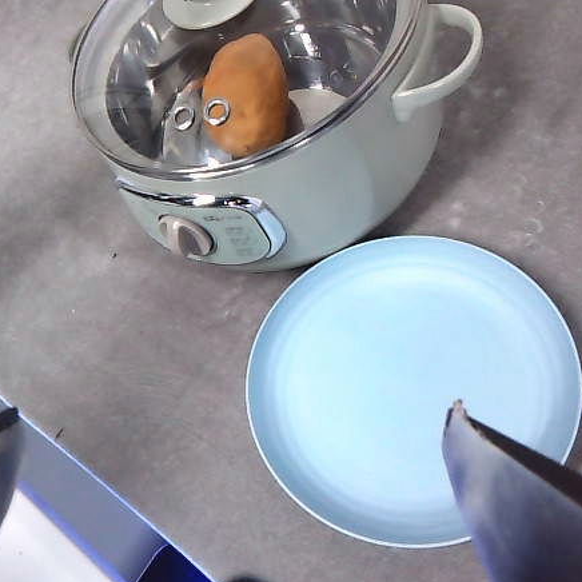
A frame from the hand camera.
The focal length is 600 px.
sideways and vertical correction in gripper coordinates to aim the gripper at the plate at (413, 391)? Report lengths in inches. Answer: In the gripper frame, pointing the fingers straight at the plate at (413, 391) calls for a shift of 4.5 in right and 4.7 in down.
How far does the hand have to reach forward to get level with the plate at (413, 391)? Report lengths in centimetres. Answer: The gripper's remaining advance to be level with the plate at (413, 391) is 22.7 cm.
